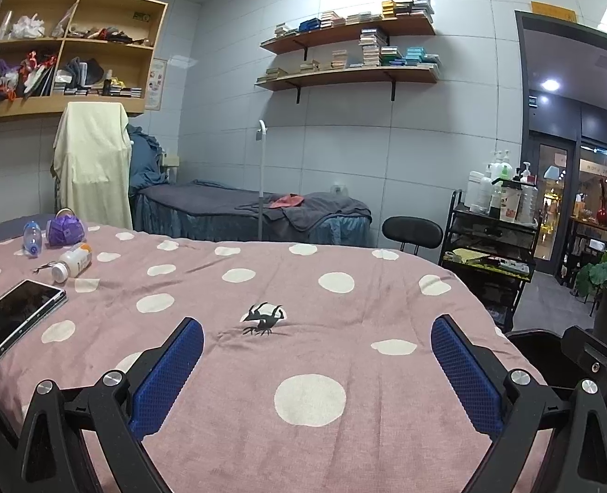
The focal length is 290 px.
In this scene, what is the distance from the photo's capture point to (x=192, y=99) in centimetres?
259.6

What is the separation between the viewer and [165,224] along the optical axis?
163.8cm

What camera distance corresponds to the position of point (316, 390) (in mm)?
257

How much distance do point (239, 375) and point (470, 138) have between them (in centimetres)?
147.6

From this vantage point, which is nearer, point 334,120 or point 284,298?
point 284,298

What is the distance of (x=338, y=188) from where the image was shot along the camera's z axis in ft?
5.689

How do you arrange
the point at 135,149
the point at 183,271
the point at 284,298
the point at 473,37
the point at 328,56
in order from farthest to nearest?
1. the point at 135,149
2. the point at 328,56
3. the point at 473,37
4. the point at 183,271
5. the point at 284,298

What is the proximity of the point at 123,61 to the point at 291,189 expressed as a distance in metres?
1.636

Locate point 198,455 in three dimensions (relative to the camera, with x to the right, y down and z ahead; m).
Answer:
(-0.088, 0.170, 0.174)

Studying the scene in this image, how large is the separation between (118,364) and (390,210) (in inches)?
59.67

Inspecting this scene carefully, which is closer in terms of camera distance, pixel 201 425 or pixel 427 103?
pixel 201 425

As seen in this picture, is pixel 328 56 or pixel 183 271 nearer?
pixel 183 271

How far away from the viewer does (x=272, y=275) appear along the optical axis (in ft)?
1.884

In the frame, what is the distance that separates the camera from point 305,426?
0.212m

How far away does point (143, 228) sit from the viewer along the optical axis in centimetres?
184.9

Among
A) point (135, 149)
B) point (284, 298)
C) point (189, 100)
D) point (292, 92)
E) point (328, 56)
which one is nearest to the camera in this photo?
point (284, 298)

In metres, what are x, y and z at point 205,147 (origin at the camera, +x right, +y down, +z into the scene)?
(-0.961, -0.950, 2.530)

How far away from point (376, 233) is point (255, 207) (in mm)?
770

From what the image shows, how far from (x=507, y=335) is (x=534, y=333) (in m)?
0.091

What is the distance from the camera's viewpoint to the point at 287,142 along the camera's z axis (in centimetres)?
191.6

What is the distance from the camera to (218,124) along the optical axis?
236.4cm

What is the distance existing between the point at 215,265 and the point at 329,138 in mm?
1359

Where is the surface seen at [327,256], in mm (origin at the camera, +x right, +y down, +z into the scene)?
(56, 23, 667)
